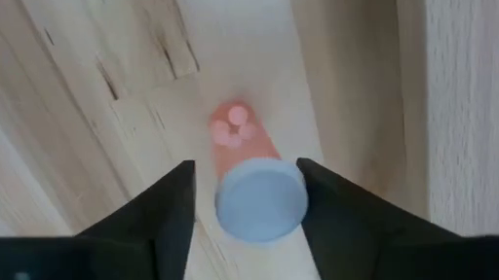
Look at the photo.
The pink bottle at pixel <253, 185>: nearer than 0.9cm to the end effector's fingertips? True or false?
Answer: False
